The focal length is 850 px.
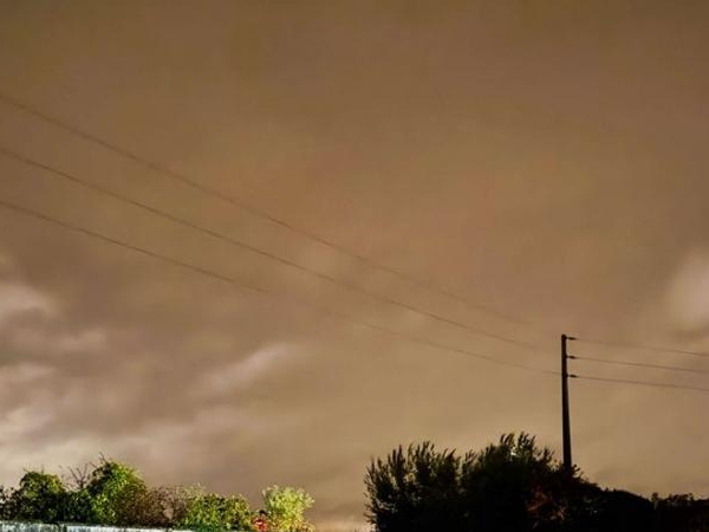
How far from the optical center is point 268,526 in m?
46.9

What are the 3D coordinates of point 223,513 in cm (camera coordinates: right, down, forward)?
(-625, 1187, 4062)

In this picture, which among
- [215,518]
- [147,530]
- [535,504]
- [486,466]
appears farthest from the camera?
[215,518]

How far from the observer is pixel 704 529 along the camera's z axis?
85.9 feet

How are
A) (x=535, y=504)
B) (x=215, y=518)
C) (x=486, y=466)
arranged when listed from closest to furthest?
(x=535, y=504), (x=486, y=466), (x=215, y=518)

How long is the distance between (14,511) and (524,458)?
69.0 ft

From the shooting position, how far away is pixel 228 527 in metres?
37.1

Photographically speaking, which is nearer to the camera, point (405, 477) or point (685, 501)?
point (685, 501)

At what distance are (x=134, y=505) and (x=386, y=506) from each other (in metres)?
12.1

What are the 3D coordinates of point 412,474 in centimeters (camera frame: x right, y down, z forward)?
(254, 904, 3658)

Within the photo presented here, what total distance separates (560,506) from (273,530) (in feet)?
76.1

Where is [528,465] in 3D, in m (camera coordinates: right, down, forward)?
(6.51, 7.44, 31.43)

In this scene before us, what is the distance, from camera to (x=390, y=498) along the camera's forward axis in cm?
3632

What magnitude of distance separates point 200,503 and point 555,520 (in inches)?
744

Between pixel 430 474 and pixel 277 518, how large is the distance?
15795 mm

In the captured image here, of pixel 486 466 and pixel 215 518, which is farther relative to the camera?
pixel 215 518

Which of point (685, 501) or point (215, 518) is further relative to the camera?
point (215, 518)

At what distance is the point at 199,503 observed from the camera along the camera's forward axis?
39543 mm

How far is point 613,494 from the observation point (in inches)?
1074

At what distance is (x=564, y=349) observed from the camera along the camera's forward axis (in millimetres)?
38113

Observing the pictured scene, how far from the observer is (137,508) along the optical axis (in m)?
39.4

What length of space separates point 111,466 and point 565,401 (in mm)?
22102

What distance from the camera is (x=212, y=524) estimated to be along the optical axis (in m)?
37.7
